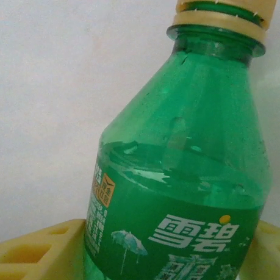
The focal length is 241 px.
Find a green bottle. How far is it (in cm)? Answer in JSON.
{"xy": [179, 183], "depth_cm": 6.1}
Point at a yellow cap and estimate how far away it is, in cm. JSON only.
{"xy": [224, 22], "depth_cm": 6.8}
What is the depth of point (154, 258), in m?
0.065
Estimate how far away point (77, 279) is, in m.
0.080
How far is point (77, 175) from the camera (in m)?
0.153
